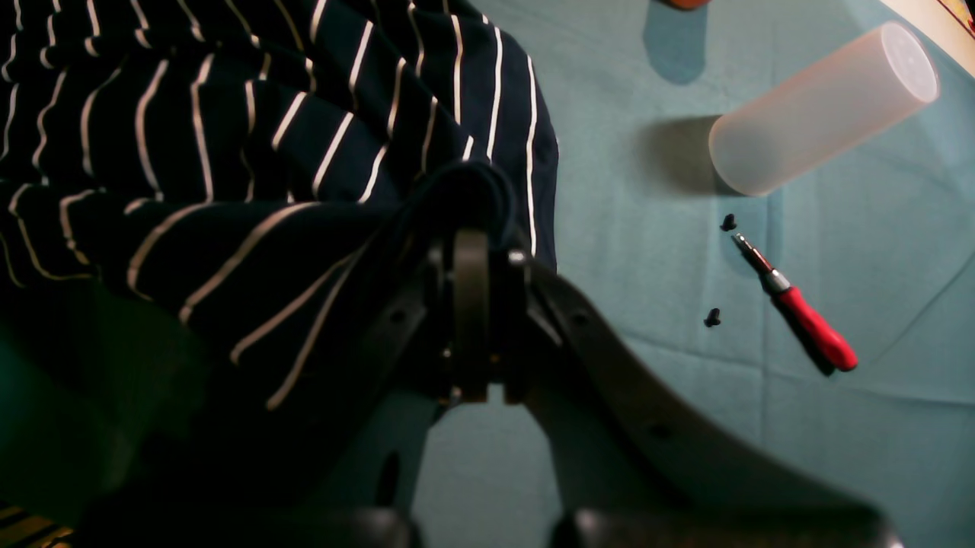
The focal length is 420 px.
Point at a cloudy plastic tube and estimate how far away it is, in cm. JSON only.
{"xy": [819, 110], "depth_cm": 29.8}
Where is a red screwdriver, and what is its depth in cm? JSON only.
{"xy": [807, 319], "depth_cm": 35.8}
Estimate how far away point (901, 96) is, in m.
0.260
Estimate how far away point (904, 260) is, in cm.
42.7
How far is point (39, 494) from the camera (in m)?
0.198
